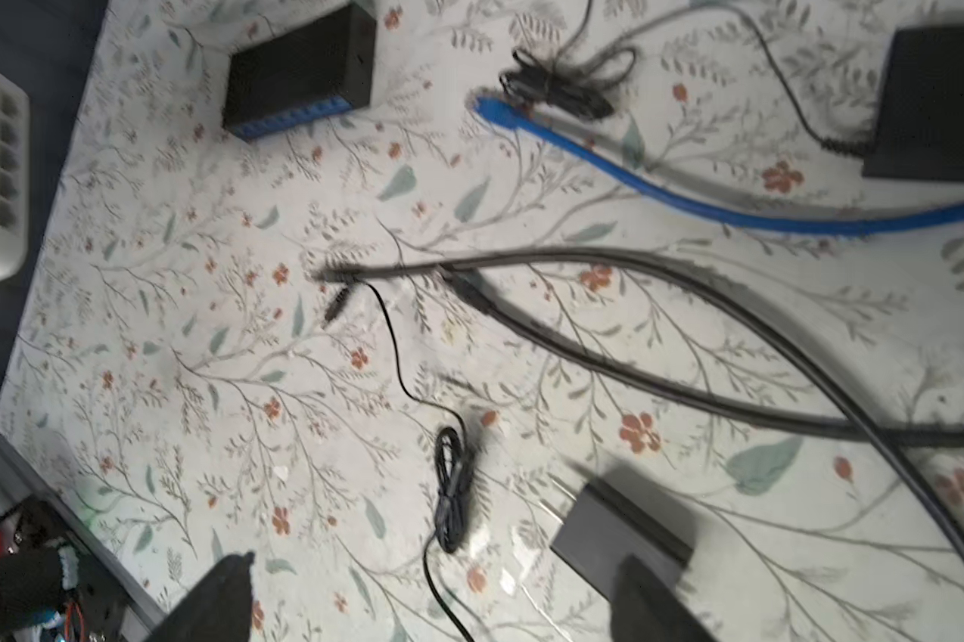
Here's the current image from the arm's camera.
Operator: Give the along-axis distance from the fingertip plane to the plug at pixel (334, 274). A rough figure will do. Don't use digits.
Robot: two hundred fifty-nine millimetres
Operator: Which direction and how far sideways to align the fingertips with the plug at pixel (334, 274)? A rough figure will do. Don't use digits.
Robot: left: sixty-four millimetres
